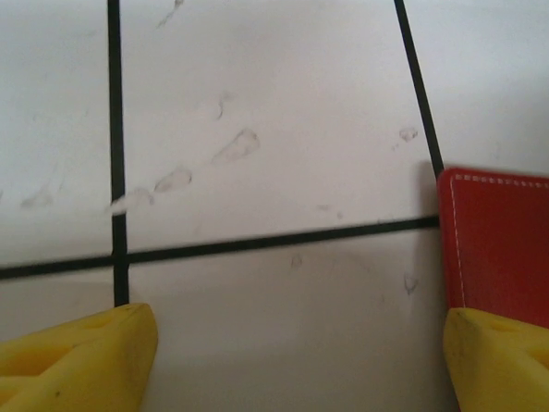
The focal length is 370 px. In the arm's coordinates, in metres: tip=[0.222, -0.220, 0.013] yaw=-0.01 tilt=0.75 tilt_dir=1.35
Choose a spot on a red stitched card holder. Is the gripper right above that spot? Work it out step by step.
Red stitched card holder: at (516, 231)
Going straight down, the gripper lands at: (293, 322)
Gap right in the picture ≈ 0.071 m
Gap up in the picture ≈ 0.027 m
Picture right, in the arm's axes = (cos(yaw), sin(yaw)) = (cos(-0.01), sin(-0.01)) = (1.000, -0.010)
Picture up, in the arm's axes = (-sin(yaw), cos(yaw)) = (0.010, 1.000)
Move = gap right * picture right + gap up * picture up = 0.071 * (1.000, -0.010) + 0.027 * (0.010, 1.000) = (0.071, 0.026) m
Target = tip + move = (0.222, -0.220) + (0.071, 0.026) = (0.293, -0.194) m
Distance to move = sqrt(0.071^2 + 0.026^2) = 0.076 m
Lined up (within 0.02 m)? 0.076 >= 0.02, so no
